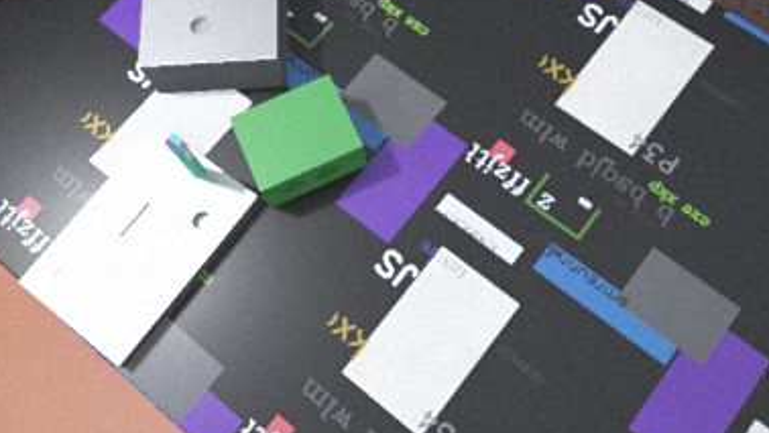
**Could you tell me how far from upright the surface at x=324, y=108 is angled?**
90°

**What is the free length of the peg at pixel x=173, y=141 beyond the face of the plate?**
7 cm

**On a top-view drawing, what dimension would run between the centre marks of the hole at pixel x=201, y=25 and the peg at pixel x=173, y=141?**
11 cm

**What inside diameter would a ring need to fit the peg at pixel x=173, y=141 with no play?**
1 cm

